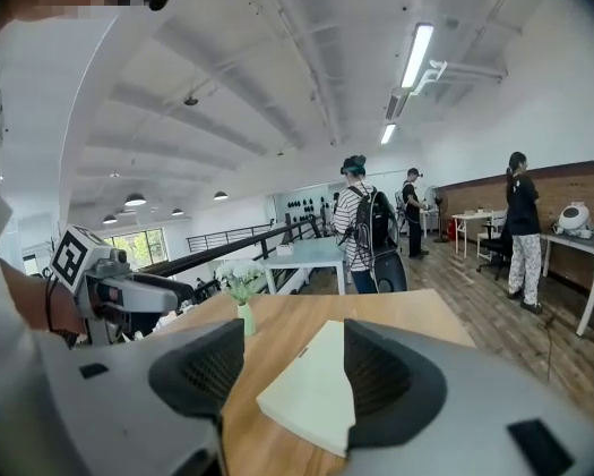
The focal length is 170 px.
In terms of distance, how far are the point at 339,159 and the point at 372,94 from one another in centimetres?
270.9

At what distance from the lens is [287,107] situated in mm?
3285

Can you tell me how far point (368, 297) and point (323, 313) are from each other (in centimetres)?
22.1

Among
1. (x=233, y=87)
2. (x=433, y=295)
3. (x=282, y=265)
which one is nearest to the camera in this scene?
(x=433, y=295)

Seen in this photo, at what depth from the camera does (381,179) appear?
5145 mm

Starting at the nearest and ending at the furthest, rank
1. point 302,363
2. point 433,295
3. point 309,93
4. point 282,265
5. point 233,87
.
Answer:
point 302,363
point 433,295
point 282,265
point 233,87
point 309,93

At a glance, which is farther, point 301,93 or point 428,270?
point 301,93

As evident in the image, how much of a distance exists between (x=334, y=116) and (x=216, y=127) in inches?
114.22

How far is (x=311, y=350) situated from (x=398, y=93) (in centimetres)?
338.1

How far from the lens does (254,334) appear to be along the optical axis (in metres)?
0.579

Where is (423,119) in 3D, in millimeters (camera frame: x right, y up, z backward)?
(3248, 3016, -3250)

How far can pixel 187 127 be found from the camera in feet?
10.328

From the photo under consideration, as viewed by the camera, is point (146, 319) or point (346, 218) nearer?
point (146, 319)

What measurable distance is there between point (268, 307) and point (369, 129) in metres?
5.650

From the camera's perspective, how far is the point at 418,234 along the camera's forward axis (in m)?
3.128

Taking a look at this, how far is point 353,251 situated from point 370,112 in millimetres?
4101

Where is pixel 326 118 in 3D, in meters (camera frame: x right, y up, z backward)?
(0.702, 2.819, -3.524)

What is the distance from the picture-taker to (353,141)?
518.1 centimetres

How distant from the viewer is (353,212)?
1.266m

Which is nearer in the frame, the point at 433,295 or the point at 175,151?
the point at 433,295

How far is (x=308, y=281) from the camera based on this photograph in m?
2.767

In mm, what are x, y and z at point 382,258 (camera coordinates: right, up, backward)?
(656, -160, -1220)

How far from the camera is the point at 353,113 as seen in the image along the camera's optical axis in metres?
3.582
